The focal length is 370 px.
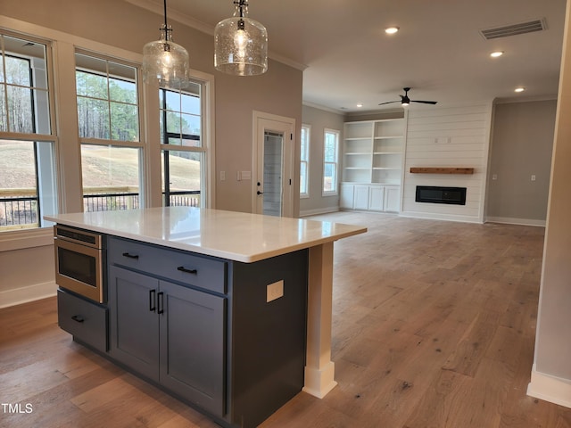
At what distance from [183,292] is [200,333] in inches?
8.0

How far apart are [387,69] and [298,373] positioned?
17.5ft

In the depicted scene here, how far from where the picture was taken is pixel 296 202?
5.96 meters

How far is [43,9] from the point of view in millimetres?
3029

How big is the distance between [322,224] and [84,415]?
154 cm

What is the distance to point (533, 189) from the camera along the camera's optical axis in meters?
8.07

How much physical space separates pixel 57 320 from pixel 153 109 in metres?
2.20

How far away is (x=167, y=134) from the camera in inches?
162

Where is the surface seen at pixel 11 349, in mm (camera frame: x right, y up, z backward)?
(-1767, -876, -2367)

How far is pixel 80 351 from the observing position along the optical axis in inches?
93.3

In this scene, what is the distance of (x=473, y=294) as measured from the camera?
12.0 feet

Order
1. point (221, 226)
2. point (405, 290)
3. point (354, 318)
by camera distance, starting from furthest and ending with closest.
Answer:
point (405, 290)
point (354, 318)
point (221, 226)

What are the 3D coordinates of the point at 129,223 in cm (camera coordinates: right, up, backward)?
(-91, -5, -214)

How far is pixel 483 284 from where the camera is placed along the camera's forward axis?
398 cm

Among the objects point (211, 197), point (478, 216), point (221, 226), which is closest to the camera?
point (221, 226)

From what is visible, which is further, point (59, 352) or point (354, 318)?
point (354, 318)

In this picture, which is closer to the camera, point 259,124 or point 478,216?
point 259,124

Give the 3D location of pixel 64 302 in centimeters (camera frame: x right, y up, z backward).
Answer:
(-144, -58, -240)

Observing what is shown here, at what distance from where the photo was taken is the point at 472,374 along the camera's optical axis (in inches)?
87.2

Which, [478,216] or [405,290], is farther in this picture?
[478,216]

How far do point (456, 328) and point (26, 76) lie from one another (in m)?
4.08

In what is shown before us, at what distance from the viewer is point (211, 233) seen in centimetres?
185

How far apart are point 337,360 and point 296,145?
4133 mm
